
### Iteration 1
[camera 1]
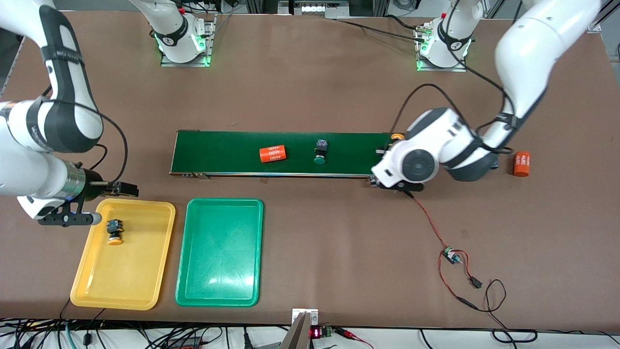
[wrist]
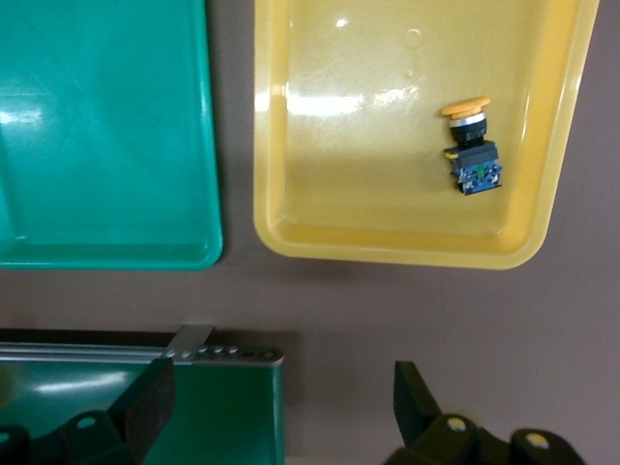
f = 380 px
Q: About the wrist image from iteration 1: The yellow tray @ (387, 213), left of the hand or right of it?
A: right
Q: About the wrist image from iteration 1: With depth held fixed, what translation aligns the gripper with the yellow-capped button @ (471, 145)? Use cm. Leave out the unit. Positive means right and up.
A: (15.0, 11.7)

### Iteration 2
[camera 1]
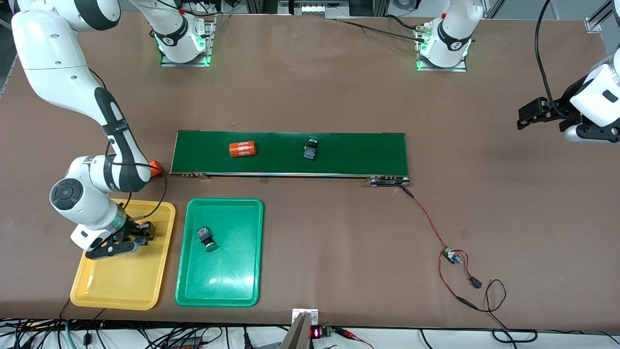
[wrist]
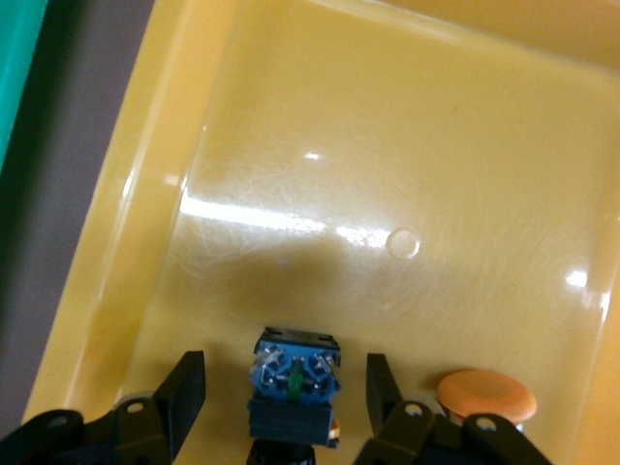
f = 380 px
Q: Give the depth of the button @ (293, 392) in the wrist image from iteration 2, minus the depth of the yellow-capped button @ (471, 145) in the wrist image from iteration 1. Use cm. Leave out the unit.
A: -17.1
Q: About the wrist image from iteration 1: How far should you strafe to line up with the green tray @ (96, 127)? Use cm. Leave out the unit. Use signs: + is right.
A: -19.5
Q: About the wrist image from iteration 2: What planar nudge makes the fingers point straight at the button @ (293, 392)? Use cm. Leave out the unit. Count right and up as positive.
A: (0.3, -0.2)
